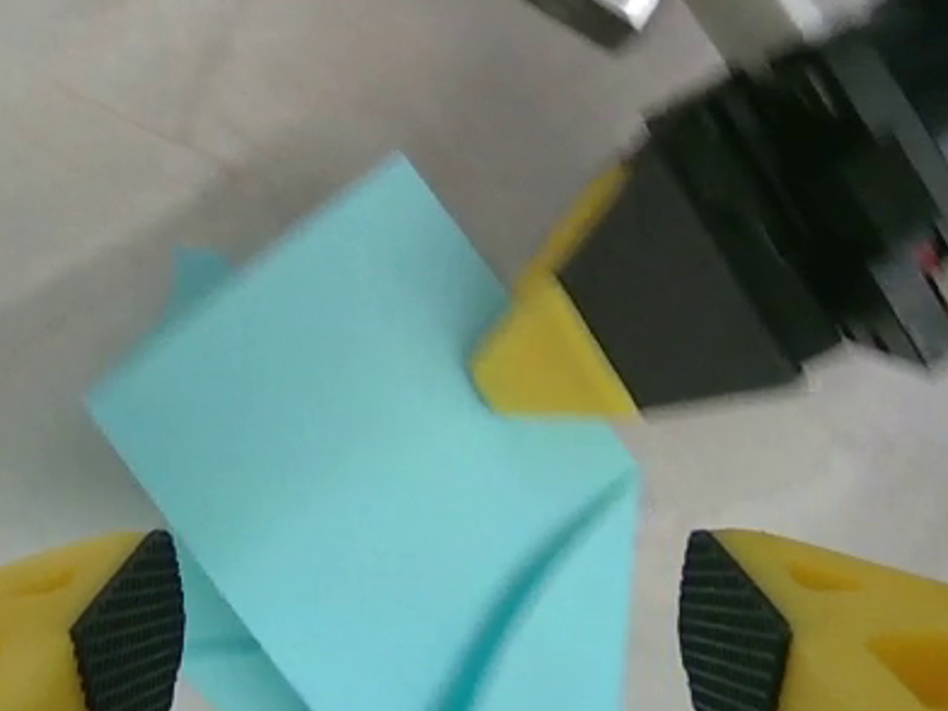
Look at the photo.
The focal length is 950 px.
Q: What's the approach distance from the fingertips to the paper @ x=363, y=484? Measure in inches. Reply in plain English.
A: The gripper's remaining advance to be level with the paper @ x=363, y=484 is 3.6 inches.
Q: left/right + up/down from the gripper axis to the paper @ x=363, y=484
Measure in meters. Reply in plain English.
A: To line the gripper up with the paper @ x=363, y=484 in its own frame, it should move 0.013 meters to the left and 0.069 meters down.
